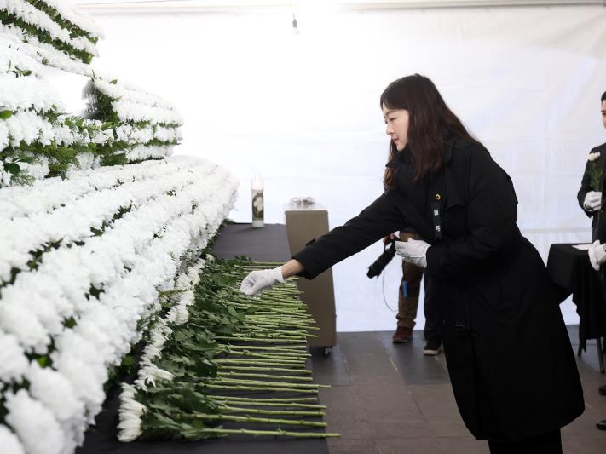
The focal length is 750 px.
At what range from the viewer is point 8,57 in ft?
5.72

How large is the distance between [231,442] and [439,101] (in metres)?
1.58

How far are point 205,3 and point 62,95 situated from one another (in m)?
4.51

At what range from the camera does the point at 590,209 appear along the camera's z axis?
18.0ft

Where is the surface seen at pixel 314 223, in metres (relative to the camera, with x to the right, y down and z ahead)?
(0.10, -0.03, 6.20)

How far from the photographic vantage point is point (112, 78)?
297 cm

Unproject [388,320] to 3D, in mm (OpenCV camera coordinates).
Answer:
(805, 885, 7045)

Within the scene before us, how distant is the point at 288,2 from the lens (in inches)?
255

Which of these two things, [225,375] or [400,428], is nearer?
[225,375]

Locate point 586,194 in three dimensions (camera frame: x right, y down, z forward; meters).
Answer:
(2.14, -0.24, 5.61)

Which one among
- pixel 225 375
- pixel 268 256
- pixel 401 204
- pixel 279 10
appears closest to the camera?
pixel 225 375

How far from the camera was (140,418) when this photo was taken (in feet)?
5.20

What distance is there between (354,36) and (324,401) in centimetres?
330

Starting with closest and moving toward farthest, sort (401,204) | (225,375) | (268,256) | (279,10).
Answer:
1. (225,375)
2. (401,204)
3. (268,256)
4. (279,10)

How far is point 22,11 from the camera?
2.36 m

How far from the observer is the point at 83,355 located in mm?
1196

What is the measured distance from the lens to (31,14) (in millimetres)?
2430

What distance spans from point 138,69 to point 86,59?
3.56 metres

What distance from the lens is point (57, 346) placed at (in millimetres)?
1163

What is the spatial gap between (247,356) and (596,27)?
561 centimetres

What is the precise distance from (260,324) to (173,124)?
5.20 feet

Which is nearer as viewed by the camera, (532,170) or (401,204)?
(401,204)

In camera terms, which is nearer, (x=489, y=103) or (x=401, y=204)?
(x=401, y=204)
